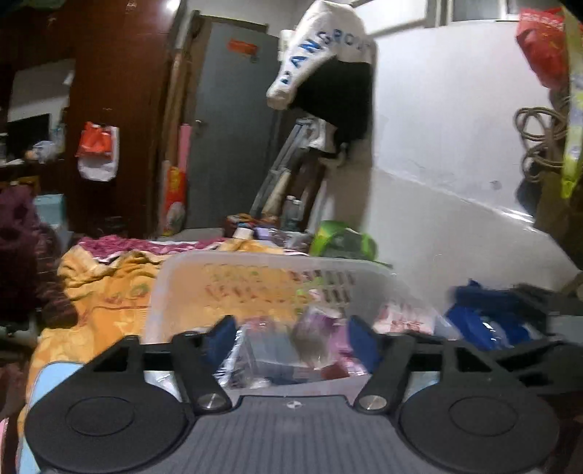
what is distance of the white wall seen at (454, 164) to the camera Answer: 72.8 cm
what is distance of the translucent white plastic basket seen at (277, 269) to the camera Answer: 32.2 cm
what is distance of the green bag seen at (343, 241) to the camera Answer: 88.3 cm
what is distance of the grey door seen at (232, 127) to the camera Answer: 221.7 cm
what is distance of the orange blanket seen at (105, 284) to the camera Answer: 75.3 cm
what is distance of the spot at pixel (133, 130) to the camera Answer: 164.6 cm
